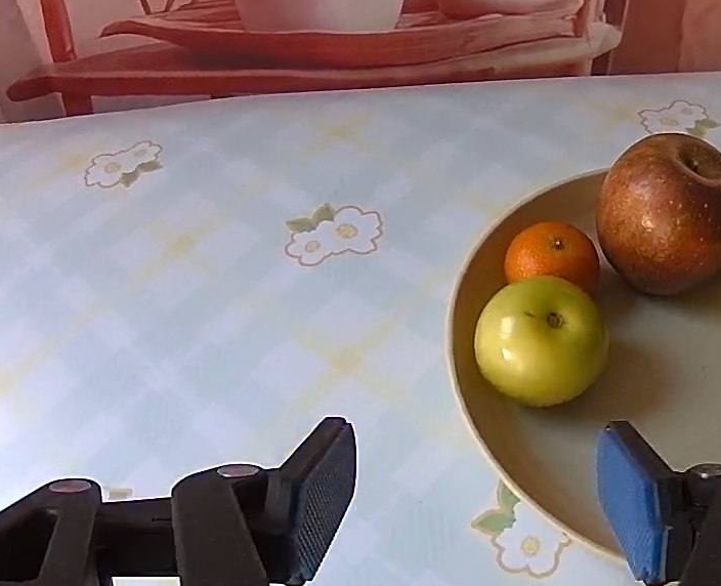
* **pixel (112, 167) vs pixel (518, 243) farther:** pixel (112, 167)
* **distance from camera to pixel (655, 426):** 0.27 m
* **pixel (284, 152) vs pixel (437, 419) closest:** pixel (437, 419)
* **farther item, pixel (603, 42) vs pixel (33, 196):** pixel (603, 42)
